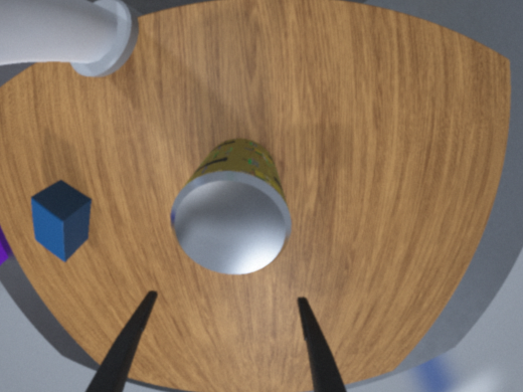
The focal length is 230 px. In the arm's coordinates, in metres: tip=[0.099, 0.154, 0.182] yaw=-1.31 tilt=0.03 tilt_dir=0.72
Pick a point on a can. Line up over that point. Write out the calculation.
Can: pixel (232, 210)
Where the gripper would land: (237, 208)
Offset right in the picture ≈ 0.005 m (measured in the arm's xy plane; from this camera angle, the point appears left of the landing spot)
Offset up in the picture ≈ 0.056 m
Picture right, in the arm's axes = (cos(yaw), sin(yaw)) = (cos(-1.31), sin(-1.31)) = (0.258, -0.966)
Picture up, in the arm's axes = (-sin(yaw), cos(yaw)) = (0.966, 0.258)
Move = offset right · picture right + offset up · picture up = 0.005 · (0.258, -0.966) + 0.056 · (0.966, 0.258) = (0.055, 0.010) m
Target = tip + move = (0.099, 0.154) + (0.055, 0.010) = (0.154, 0.164) m
Distance to move = √(0.055² + 0.010²) = 0.056 m
Lined up already (within 0.02 m)? 0.056 ≥ 0.02, so no
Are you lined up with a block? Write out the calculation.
Block: pixel (60, 218)
Where the gripper would land: (237, 208)
Offset right in the picture ≈ -0.198 m
Offset up in the picture ≈ 0.006 m (measured in the arm's xy plane; from this camera angle, the point appears below the landing spot)
Picture right, in the arm's axes = (cos(yaw), sin(yaw)) = (cos(-1.31), sin(-1.31)) = (0.258, -0.966)
Picture up, in the arm's axes = (-sin(yaw), cos(yaw)) = (0.966, 0.258)
Move = offset right · picture right + offset up · picture up = -0.198 · (0.258, -0.966) + 0.006 · (0.966, 0.258) = (-0.045, 0.193) m
Target = tip + move = (0.099, 0.154) + (-0.045, 0.193) = (0.054, 0.347) m
Distance to move = √((-0.045)² + 0.193²) = 0.198 m
Lined up (within 0.02 m)? 0.198 ≥ 0.02, so no
